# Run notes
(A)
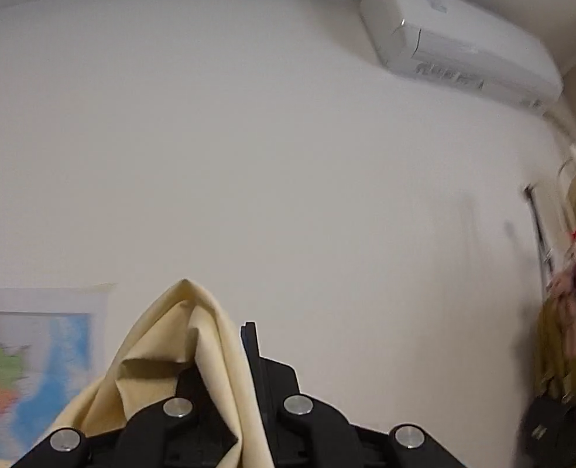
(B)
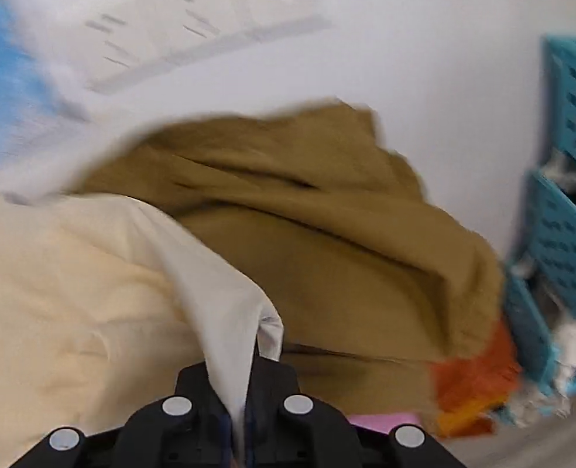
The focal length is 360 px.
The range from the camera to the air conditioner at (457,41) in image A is 0.937 meters.
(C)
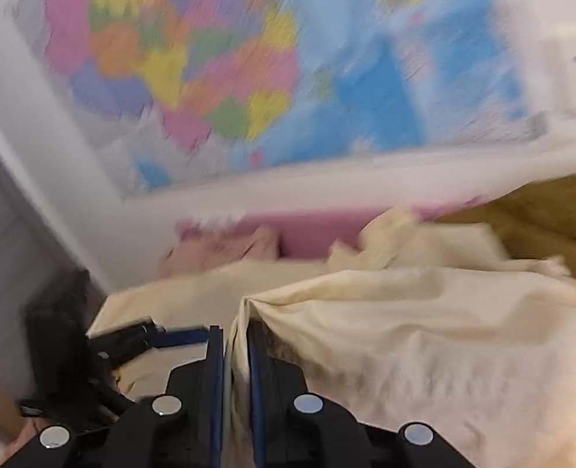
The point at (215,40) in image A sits 0.907 meters from the camera.
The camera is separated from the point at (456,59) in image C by 0.342 meters.
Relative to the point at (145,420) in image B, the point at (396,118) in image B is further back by 0.337 meters.
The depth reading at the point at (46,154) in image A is 0.678 meters.
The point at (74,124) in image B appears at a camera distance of 0.362 meters.
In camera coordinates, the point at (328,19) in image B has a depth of 0.312 meters.
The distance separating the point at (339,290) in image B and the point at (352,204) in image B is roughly 0.076 meters.
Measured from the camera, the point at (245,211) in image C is 0.684 meters away.
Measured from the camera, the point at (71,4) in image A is 0.836 meters away.
